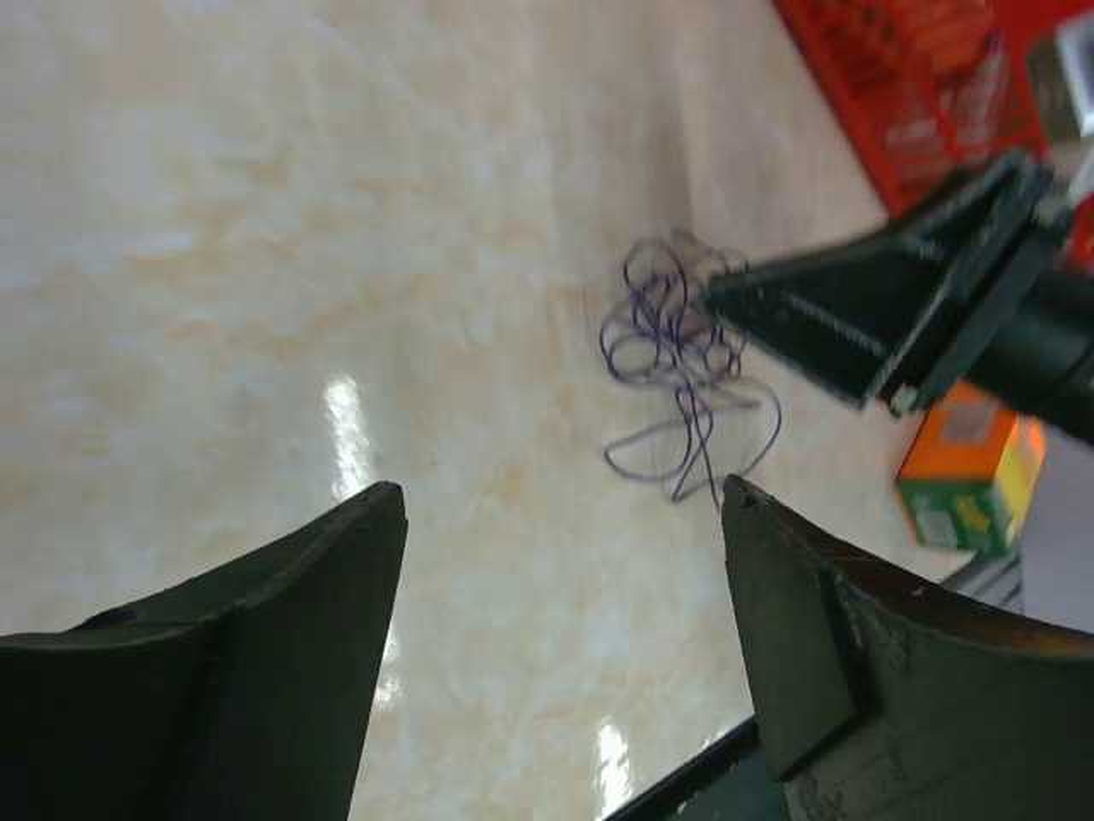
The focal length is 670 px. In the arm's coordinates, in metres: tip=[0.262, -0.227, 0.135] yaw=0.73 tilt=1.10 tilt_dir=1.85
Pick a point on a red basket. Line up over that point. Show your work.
Red basket: pixel (925, 84)
Where the gripper would land: (346, 480)
Gap right in the picture ≈ 0.339 m
Gap up in the picture ≈ 0.240 m
Picture right, in the arm's axes = (cos(yaw), sin(yaw)) = (cos(0.73), sin(0.73)) = (0.745, 0.667)
Picture up, in the arm's axes = (-sin(yaw), cos(yaw)) = (-0.667, 0.745)
Move = gap right * picture right + gap up * picture up = 0.339 * (0.745, 0.667) + 0.240 * (-0.667, 0.745) = (0.092, 0.405) m
Goal = tip + move = (0.262, -0.227) + (0.092, 0.405) = (0.354, 0.178) m
Length of the move = sqrt(0.092^2 + 0.405^2) = 0.415 m
Already lined up (within 0.02 m)? 0.415 >= 0.02, so no
